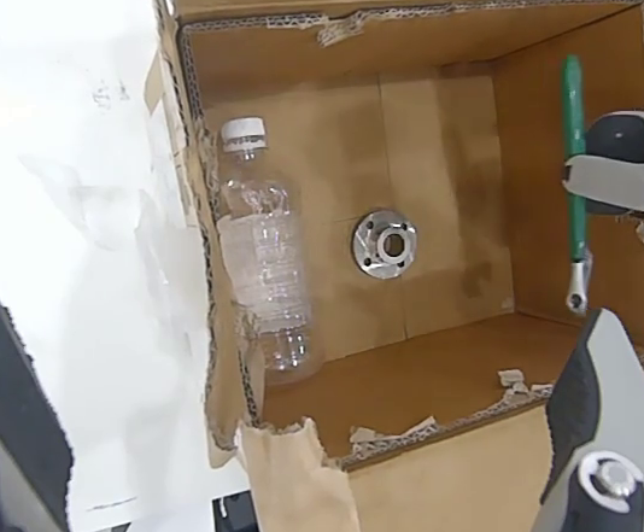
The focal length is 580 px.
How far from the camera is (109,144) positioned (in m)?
0.401

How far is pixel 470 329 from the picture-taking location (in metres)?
0.504

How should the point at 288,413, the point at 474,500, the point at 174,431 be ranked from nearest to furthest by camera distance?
1. the point at 474,500
2. the point at 288,413
3. the point at 174,431

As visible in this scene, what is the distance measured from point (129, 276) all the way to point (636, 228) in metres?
0.360

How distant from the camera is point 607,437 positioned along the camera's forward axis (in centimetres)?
9.5

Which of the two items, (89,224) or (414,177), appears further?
(414,177)

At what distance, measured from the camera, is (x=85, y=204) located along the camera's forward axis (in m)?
0.398

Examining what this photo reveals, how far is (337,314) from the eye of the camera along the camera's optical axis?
18.56 inches

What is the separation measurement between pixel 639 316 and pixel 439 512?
214 mm

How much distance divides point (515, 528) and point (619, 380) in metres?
0.273

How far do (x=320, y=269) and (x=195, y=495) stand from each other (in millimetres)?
206

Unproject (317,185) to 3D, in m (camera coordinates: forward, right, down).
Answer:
(0.456, -0.003, -0.063)

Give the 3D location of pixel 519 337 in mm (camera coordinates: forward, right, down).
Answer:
(468, 159, 57)

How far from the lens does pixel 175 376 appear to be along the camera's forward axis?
434 millimetres

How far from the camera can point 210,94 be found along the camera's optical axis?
40.9 centimetres

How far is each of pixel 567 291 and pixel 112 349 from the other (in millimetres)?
366

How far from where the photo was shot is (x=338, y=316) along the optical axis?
1.550 feet

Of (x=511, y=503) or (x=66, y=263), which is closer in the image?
(x=511, y=503)

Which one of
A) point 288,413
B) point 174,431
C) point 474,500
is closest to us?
point 474,500

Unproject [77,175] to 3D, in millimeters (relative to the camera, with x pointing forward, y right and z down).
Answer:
(395, -170, -63)

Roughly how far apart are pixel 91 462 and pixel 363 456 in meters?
0.221

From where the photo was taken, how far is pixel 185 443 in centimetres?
44.0
